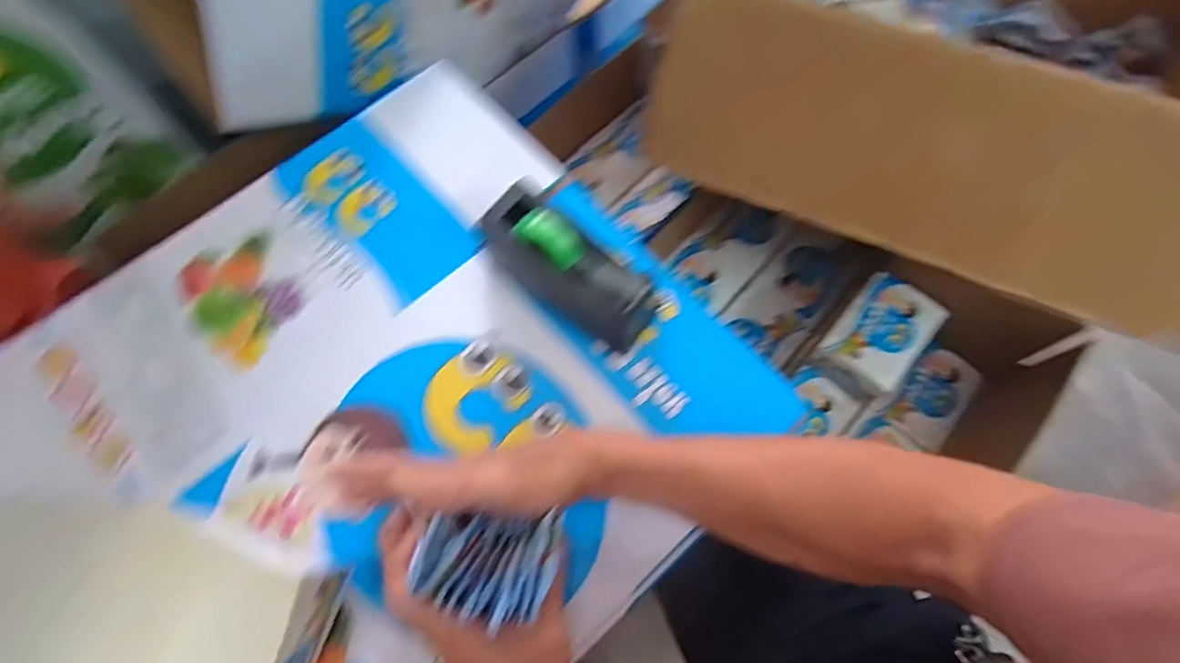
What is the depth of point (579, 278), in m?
0.42
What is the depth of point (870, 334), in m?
0.70
